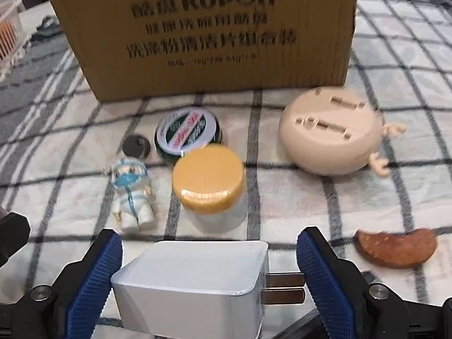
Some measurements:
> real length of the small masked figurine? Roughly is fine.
5 cm.
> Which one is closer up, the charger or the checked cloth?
The charger.
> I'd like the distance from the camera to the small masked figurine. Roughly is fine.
18 cm.
